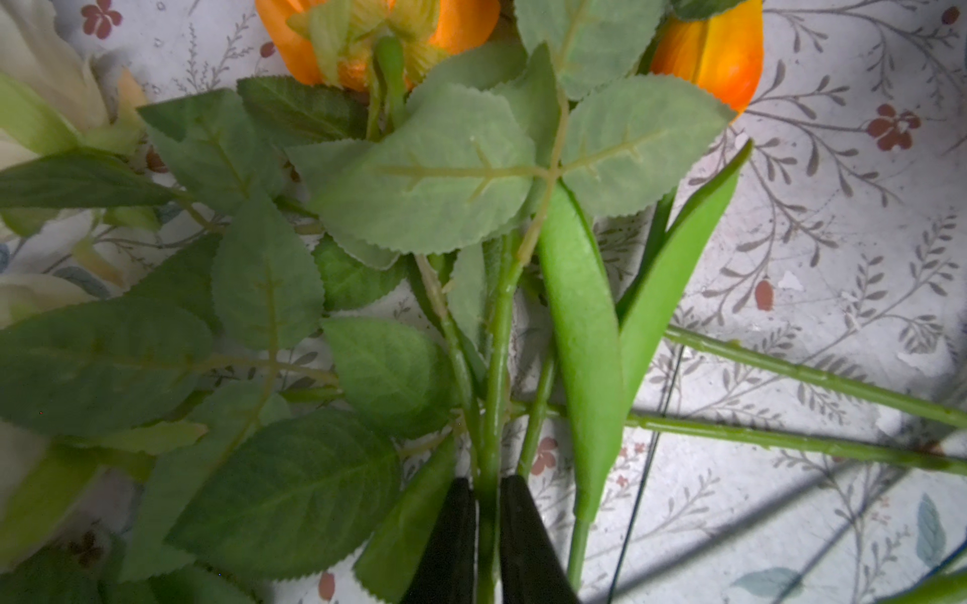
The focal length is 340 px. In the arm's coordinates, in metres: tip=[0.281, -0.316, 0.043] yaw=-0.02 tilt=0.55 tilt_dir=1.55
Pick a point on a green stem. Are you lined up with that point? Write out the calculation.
Green stem: pixel (827, 380)
Going straight down, the gripper lands at: (483, 493)
Gap right in the picture ≈ 0.123 m
Gap up in the picture ≈ 0.025 m
Picture right, in the arm's axes = (cos(yaw), sin(yaw)) = (cos(-0.02), sin(-0.02)) = (1.000, -0.020)
Picture up, in the arm's axes = (-sin(yaw), cos(yaw)) = (0.020, 1.000)
Move = gap right * picture right + gap up * picture up = 0.123 * (1.000, -0.020) + 0.025 * (0.020, 1.000) = (0.123, 0.023) m
Goal = tip + move = (0.281, -0.316) + (0.123, 0.023) = (0.404, -0.293) m
Distance to move = sqrt(0.123^2 + 0.023^2) = 0.125 m
Lined up (within 0.02 m)? 0.125 >= 0.02, so no
